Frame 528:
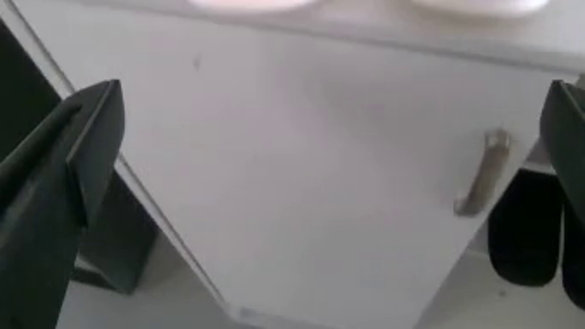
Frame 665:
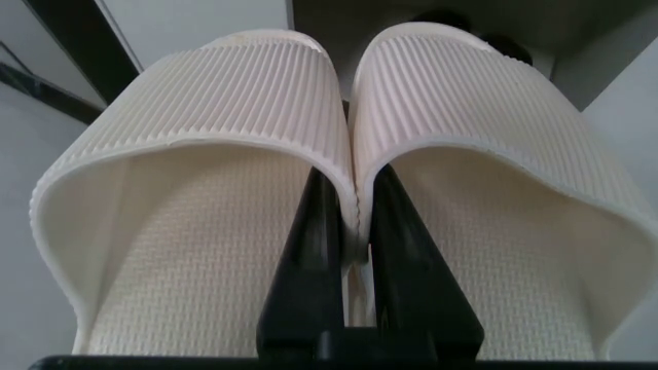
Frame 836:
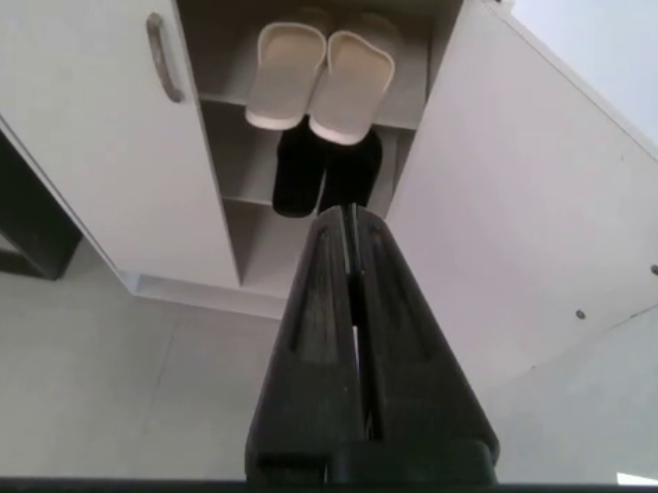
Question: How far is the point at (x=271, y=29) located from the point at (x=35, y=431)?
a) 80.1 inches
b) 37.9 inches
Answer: b

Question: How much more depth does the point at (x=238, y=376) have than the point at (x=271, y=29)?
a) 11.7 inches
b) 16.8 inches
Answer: b

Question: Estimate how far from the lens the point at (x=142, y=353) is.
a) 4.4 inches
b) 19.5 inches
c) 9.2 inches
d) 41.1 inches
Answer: d

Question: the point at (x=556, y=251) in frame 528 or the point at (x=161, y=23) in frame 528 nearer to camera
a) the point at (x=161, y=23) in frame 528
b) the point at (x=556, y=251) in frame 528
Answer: a

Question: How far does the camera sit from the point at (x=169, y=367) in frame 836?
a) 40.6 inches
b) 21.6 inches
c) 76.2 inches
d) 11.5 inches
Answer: a

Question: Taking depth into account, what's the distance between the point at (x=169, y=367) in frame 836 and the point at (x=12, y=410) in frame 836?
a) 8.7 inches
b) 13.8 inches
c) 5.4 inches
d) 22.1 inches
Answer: b

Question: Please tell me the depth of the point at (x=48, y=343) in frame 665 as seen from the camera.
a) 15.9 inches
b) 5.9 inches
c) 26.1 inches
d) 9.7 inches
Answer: c

